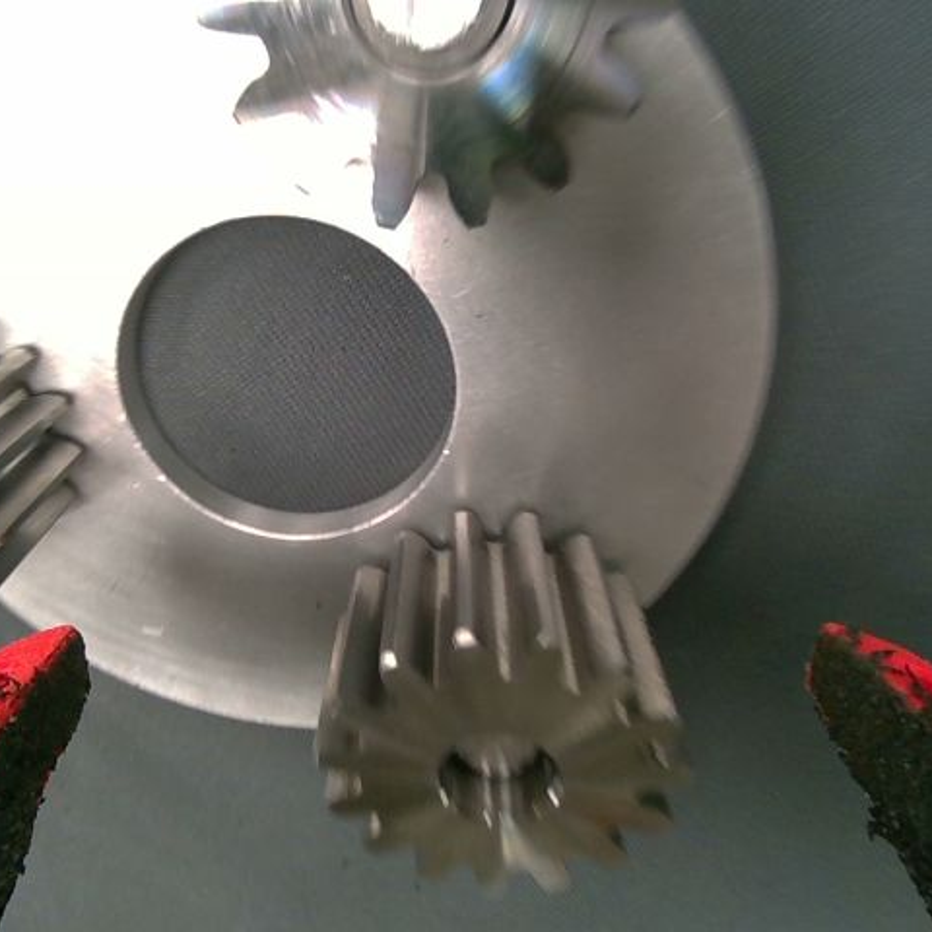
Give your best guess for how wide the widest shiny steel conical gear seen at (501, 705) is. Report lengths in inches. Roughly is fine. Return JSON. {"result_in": 2}
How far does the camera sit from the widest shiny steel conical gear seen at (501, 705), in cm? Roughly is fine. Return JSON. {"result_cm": 10}
